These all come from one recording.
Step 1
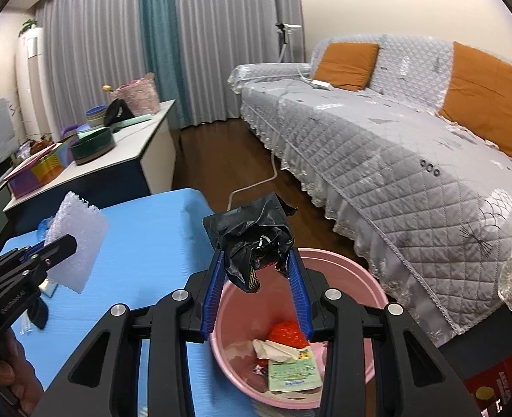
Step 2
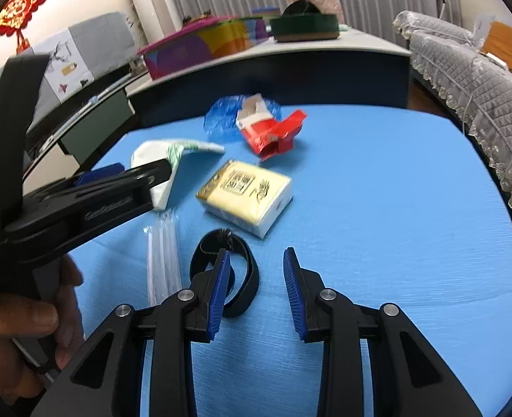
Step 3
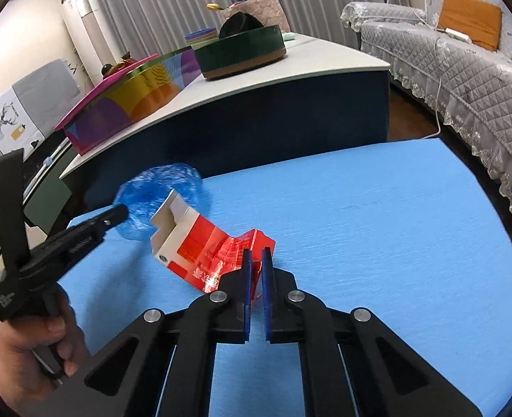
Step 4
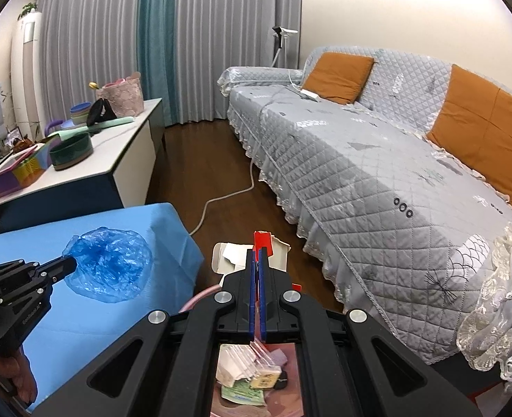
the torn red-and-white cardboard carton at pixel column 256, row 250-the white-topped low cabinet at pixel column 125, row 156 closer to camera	the torn red-and-white cardboard carton
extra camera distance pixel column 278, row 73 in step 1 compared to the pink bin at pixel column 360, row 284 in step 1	1236 mm
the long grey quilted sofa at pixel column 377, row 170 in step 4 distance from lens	391 mm
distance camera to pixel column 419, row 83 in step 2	1000 mm
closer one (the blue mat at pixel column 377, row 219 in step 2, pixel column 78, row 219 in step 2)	pixel column 78, row 219 in step 2
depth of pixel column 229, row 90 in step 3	205 mm
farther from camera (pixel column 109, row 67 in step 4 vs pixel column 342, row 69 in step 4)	pixel column 109, row 67 in step 4
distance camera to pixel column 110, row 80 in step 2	1071 mm
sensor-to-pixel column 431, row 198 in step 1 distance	295 mm
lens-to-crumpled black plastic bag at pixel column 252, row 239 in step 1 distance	118 mm
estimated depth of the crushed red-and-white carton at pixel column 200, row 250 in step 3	157 mm
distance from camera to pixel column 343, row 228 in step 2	163 mm
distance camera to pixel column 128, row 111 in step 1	702 mm
